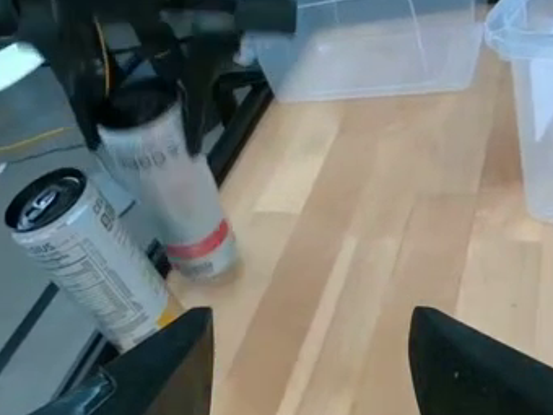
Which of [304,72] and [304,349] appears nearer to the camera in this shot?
[304,349]

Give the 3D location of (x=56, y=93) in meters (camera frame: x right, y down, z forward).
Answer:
(-1.361, -0.699, 3.221)

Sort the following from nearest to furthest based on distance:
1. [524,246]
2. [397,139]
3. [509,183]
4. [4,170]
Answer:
1. [524,246]
2. [509,183]
3. [397,139]
4. [4,170]

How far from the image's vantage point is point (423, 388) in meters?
0.096

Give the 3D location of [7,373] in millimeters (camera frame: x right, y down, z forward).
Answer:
(-867, 533, 1614)

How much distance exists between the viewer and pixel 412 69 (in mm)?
517

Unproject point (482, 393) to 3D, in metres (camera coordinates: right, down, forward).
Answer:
(0.030, 0.027, 0.076)

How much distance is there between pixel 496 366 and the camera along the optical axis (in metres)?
0.076

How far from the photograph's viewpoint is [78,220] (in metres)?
0.293

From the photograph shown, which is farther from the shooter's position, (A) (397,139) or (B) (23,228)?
(A) (397,139)

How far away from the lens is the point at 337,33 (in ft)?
1.672

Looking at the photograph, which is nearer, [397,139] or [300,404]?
[300,404]

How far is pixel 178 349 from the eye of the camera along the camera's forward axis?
8.2 cm

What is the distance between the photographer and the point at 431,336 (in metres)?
0.092

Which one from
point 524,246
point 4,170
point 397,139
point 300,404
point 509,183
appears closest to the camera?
point 300,404

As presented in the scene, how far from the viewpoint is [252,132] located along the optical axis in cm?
58.0

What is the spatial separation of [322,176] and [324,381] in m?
0.206

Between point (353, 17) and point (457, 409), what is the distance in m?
0.459

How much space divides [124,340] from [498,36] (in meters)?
0.295

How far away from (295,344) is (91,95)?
211 millimetres

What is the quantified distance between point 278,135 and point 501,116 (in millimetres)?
212

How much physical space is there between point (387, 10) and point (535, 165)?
0.210 metres

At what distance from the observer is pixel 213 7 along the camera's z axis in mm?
283
